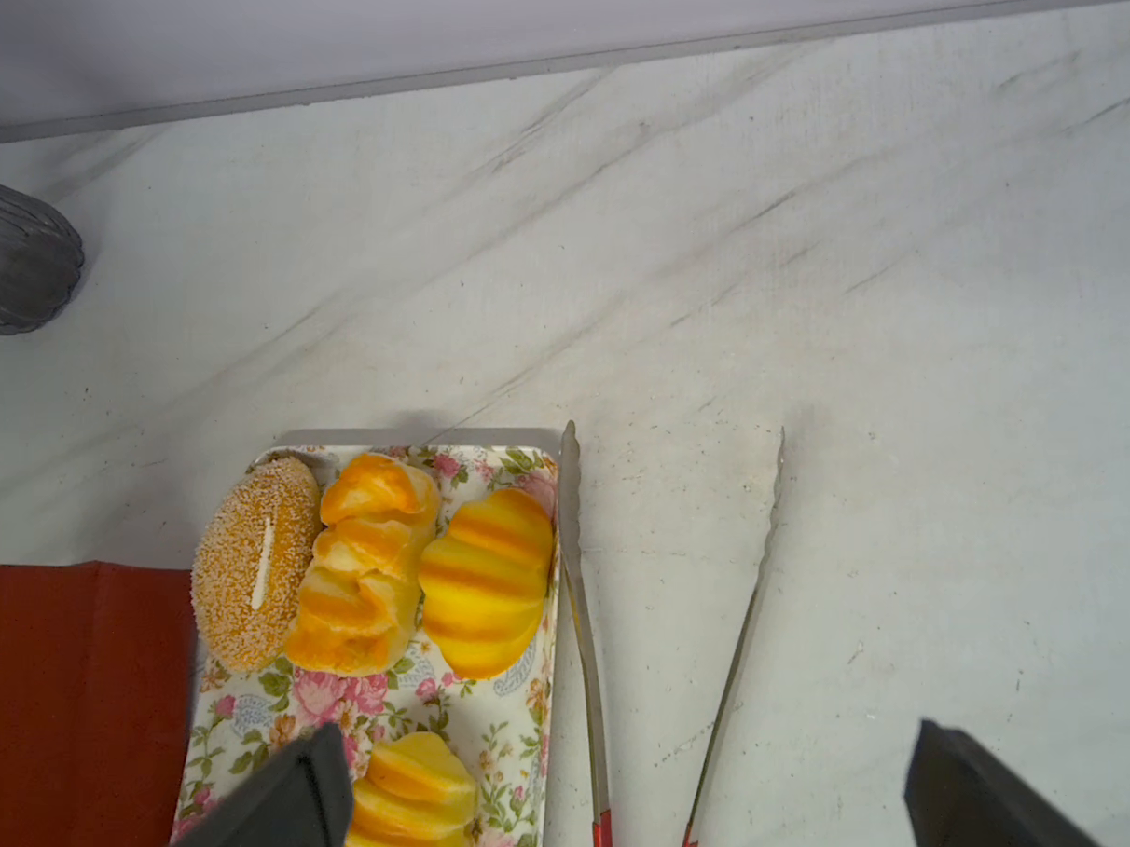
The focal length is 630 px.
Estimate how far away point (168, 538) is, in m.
0.421
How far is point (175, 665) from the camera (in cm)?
38.5
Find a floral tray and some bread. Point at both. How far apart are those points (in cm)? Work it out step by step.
Floral tray: at (254, 709), depth ≈ 37.4 cm
Bread: at (254, 553), depth ≈ 34.8 cm
Offset in the image plane ≈ 9.4 cm
Depth offset = 37.4 − 34.8 = 2.6 cm
Straight-line distance = √(offset in the image plane² + depth offset²) = √(9.4² + 2.6²) = 9.8 cm
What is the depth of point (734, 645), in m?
0.332
